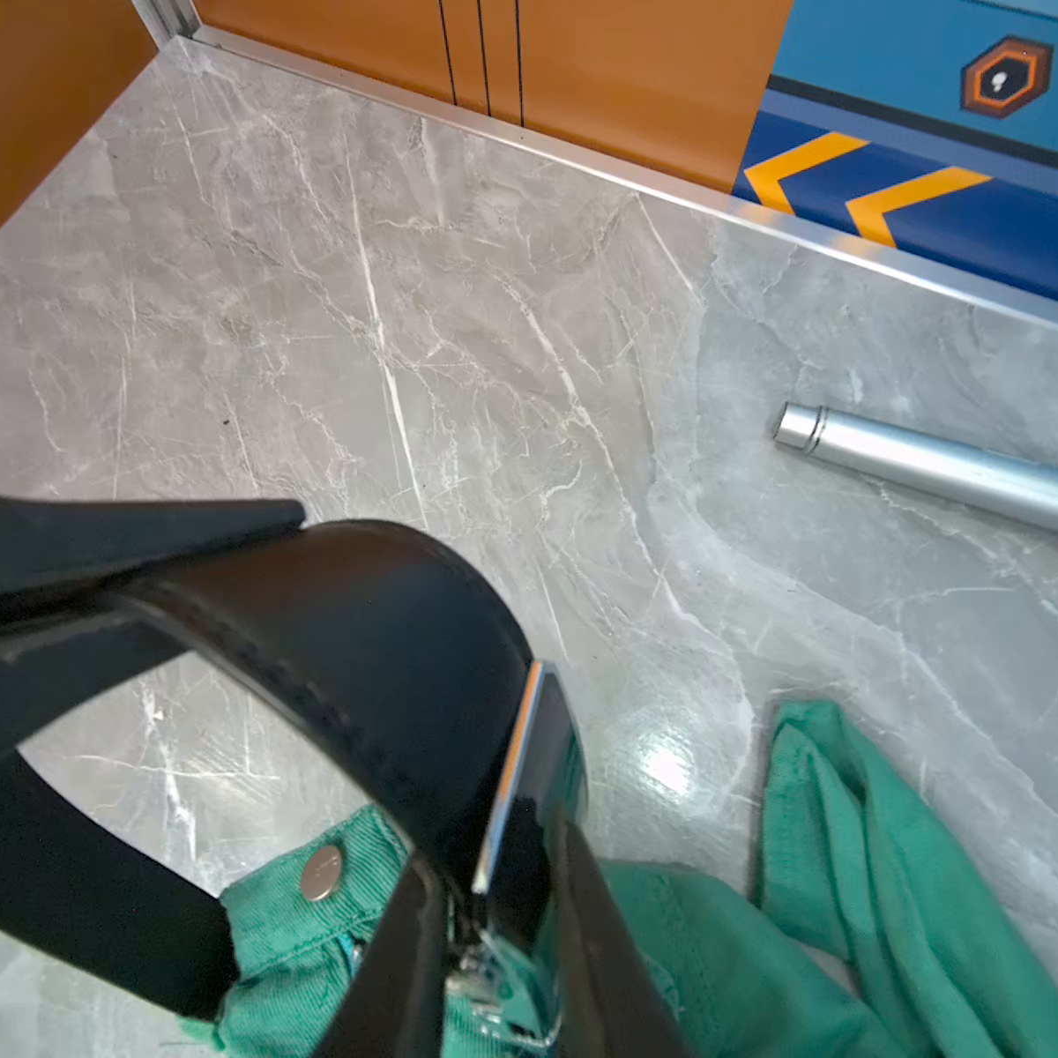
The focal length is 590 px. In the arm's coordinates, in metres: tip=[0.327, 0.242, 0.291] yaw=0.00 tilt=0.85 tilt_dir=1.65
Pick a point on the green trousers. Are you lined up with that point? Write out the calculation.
Green trousers: at (868, 887)
Spot straight below the gripper: (505, 854)
Offset right in the picture ≈ 0.167 m
Offset up in the picture ≈ -0.038 m
Picture right, in the arm's axes = (cos(yaw), sin(yaw)) = (cos(0.00), sin(0.00)) = (1.000, 0.000)
Picture up, in the arm's axes = (-sin(yaw), cos(yaw)) = (0.000, 1.000)
Move = offset right × picture right + offset up × picture up = 0.167 × (1.000, 0.000) + (-0.038) × (0.000, 1.000) = (0.167, -0.038) m
Goal = tip + move = (0.327, 0.242) + (0.167, -0.038) = (0.494, 0.204) m
Length of the move = √(0.167² + (-0.038)²) = 0.171 m
Lined up (within 0.02 m)? 0.171 ≥ 0.02, so no
